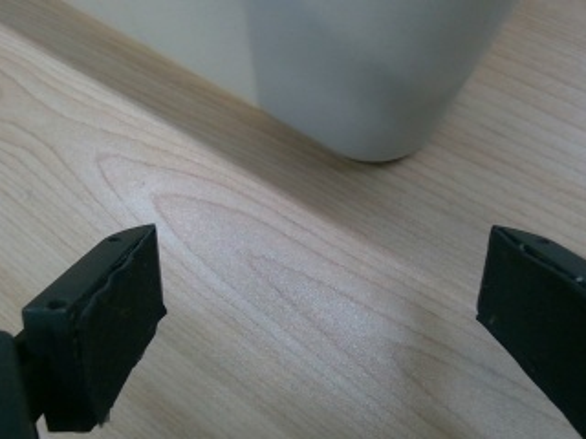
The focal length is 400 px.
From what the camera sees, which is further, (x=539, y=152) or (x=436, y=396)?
(x=539, y=152)

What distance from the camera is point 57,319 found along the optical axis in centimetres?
5.9

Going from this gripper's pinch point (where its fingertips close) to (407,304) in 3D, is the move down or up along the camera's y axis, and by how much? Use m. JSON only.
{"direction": "down", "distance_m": 0.018}

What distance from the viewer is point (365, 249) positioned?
5.16 inches

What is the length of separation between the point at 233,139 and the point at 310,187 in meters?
0.03

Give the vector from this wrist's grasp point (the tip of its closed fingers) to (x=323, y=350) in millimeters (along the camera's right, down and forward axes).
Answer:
(2, 30, 5)

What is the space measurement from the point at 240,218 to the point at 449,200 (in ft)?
0.24

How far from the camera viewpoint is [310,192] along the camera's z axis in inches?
5.47

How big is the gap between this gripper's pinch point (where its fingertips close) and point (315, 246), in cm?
1.9

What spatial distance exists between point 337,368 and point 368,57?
0.281 ft

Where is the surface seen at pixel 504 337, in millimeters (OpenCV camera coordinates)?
(46, 26, 88)

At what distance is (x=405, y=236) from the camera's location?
0.436ft

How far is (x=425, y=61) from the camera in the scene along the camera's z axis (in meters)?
0.10

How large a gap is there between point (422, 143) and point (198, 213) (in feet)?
0.27

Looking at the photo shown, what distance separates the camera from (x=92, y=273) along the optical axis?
0.229 feet

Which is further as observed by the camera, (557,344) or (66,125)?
(66,125)

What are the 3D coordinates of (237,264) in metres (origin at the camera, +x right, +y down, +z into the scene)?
(-0.018, 0.014, 0.128)

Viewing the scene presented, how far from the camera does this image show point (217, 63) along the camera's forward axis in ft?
0.46

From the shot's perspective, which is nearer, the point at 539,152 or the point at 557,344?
the point at 557,344

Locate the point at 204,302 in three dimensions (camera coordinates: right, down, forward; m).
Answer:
(-0.028, 0.026, 0.123)

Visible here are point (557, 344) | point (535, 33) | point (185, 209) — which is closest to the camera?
point (557, 344)

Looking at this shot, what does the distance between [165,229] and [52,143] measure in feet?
0.19

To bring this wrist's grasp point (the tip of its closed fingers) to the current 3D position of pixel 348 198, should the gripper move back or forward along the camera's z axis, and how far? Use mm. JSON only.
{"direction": "forward", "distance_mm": 26}

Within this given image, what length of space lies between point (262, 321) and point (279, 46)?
81mm

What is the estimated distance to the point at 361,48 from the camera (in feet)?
0.32

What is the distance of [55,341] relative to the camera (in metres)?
0.06

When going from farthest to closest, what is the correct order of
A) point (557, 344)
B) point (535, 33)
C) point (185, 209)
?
point (535, 33) → point (185, 209) → point (557, 344)
